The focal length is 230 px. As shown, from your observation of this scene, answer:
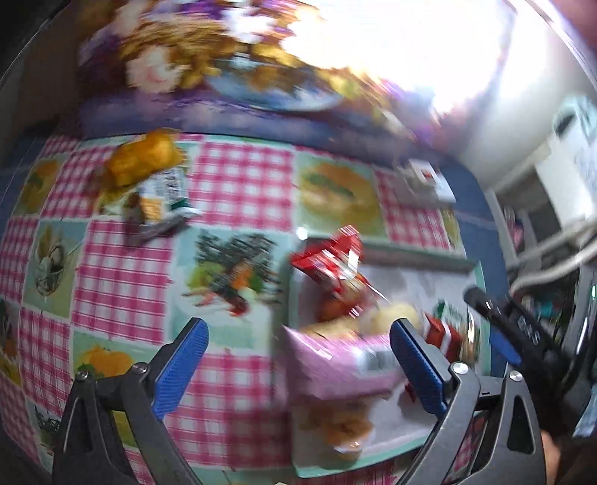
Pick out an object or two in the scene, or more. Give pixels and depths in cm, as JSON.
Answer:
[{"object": "pink packet", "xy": [336, 366], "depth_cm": 13.3}]

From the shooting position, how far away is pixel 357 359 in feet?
0.45

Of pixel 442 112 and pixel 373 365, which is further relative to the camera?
pixel 442 112

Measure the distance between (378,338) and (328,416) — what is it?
0.08 m

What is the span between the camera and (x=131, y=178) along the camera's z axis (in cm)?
20.1

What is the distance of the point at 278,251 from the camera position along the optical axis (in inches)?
9.17

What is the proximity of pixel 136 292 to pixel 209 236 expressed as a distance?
0.314 ft

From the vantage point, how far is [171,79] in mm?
187

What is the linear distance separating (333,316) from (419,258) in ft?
0.47

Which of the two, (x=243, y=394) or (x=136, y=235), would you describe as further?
(x=136, y=235)

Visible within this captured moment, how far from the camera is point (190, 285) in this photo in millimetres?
199

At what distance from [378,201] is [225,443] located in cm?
33.7

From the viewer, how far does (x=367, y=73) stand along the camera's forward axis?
8.04 inches

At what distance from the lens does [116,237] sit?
0.628ft

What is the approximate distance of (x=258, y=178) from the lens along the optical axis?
25.7 centimetres

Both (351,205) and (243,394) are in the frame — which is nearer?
(243,394)

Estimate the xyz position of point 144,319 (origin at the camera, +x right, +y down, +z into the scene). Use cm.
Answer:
(-14.4, 6.0, 17.6)

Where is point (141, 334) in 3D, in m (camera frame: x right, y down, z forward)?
(-0.147, 0.074, 0.170)
